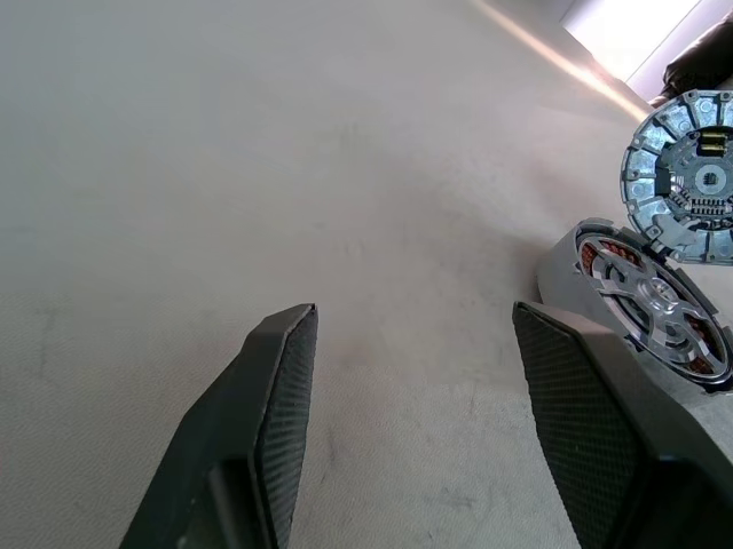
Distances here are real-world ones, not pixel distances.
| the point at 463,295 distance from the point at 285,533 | 0.133 meters. |
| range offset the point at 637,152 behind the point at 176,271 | 0.077 meters. |
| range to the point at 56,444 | 0.093 meters. |
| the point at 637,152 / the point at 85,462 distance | 0.237 meters. |
